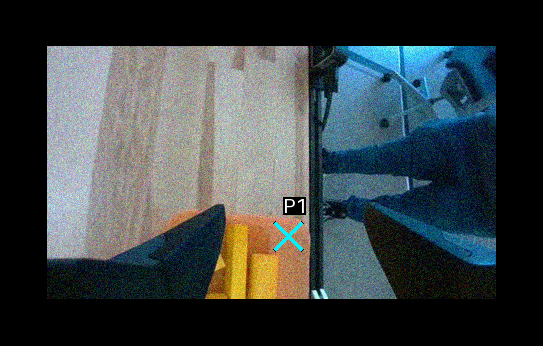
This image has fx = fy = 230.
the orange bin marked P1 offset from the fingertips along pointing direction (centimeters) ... 14
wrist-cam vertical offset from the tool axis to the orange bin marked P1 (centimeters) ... down 11
